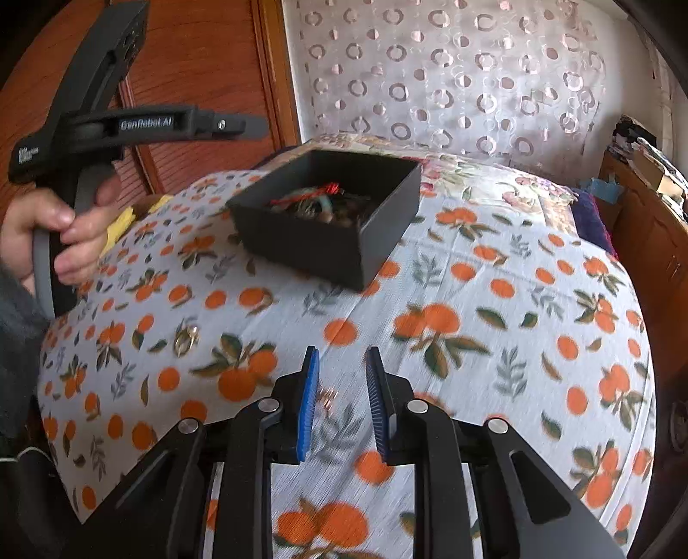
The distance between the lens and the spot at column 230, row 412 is 13.7 cm.
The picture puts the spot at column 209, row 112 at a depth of 11.4 cm.
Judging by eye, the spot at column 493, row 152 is 151.2 cm from the camera.
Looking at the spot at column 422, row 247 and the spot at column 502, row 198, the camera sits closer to the spot at column 422, row 247.
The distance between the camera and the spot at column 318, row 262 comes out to 19.0 cm.
